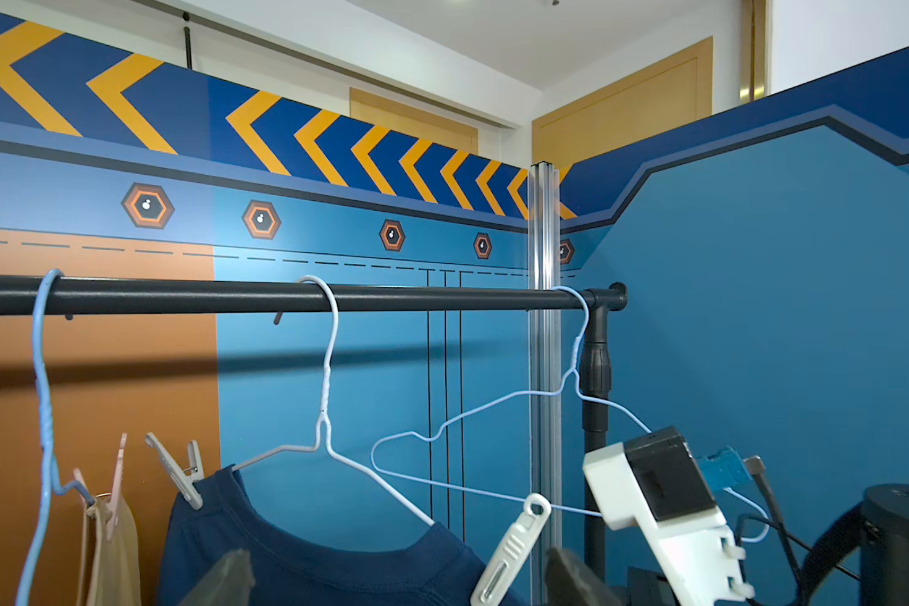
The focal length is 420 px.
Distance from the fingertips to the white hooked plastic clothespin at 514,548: 16.3cm.
